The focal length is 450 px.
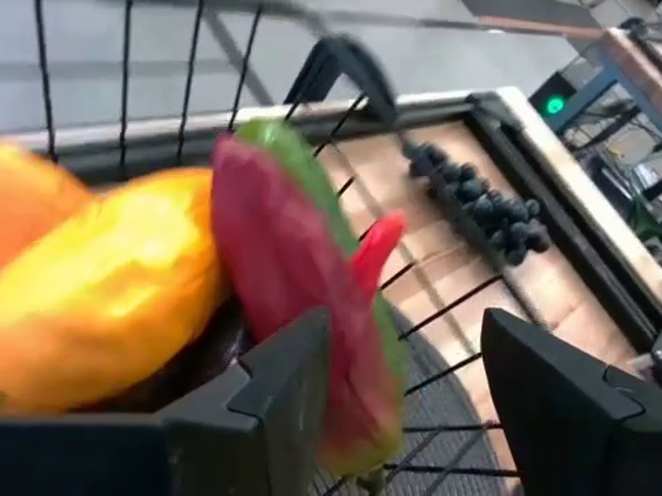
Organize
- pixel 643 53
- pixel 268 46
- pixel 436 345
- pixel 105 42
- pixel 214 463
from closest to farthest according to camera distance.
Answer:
pixel 214 463 < pixel 436 345 < pixel 643 53 < pixel 105 42 < pixel 268 46

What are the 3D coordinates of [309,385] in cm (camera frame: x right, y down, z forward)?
(-0.4, 2.5, 8.2)

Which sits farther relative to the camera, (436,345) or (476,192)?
(476,192)

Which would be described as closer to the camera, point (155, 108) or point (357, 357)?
point (357, 357)

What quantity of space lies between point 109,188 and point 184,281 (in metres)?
0.15

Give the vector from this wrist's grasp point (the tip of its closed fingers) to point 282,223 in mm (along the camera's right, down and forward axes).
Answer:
(-37, -28, 44)

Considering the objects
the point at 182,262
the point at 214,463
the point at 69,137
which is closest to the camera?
the point at 214,463

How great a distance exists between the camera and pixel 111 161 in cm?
25.8

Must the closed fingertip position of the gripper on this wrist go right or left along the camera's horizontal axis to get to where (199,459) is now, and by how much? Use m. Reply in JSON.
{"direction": "left", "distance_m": 0.033}

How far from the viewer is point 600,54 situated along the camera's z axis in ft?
4.09

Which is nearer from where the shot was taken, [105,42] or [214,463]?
[214,463]

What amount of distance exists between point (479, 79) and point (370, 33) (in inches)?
28.29

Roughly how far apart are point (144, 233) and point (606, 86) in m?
1.50

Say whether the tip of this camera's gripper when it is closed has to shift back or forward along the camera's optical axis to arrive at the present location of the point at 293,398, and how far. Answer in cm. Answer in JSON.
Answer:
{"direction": "back", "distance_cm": 3.6}

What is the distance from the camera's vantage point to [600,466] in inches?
2.29

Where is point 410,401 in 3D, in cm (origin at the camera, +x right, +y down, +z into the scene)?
(5.0, 9.6, 27.3)

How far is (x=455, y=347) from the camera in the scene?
1.027ft

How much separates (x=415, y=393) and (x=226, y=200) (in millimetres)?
187

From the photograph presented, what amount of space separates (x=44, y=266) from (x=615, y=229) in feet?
1.94

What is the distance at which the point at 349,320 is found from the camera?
0.15 metres

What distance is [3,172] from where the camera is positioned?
157 millimetres

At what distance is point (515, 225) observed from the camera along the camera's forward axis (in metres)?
0.36

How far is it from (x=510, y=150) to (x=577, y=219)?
4.23 inches

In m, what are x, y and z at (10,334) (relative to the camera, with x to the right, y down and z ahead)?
(-0.079, 0.021, 0.117)

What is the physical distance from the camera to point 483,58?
2657mm

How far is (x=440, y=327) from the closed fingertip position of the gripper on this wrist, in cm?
21.9

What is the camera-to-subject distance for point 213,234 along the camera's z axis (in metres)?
0.15
